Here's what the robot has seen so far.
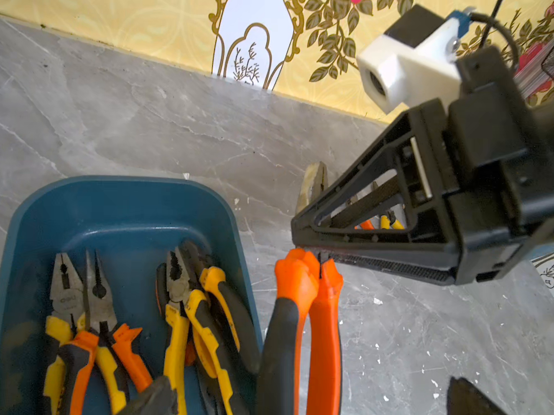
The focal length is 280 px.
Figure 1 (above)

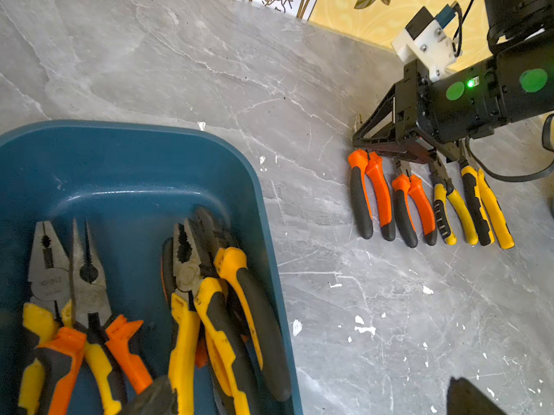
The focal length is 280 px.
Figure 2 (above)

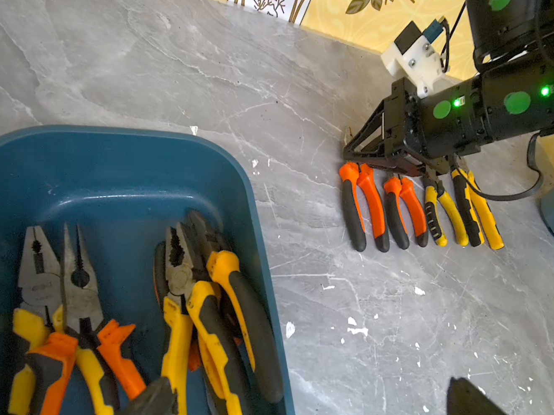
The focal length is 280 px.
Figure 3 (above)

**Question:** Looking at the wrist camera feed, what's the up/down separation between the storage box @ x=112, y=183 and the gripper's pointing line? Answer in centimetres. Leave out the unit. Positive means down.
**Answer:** -2.0

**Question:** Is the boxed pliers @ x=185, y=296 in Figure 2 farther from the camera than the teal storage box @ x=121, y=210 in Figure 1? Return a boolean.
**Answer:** false

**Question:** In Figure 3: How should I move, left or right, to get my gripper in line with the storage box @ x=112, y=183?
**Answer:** left

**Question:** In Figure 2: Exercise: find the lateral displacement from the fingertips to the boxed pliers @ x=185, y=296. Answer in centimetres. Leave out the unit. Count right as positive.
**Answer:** -8.4

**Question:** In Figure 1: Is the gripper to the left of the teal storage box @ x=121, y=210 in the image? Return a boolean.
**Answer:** false

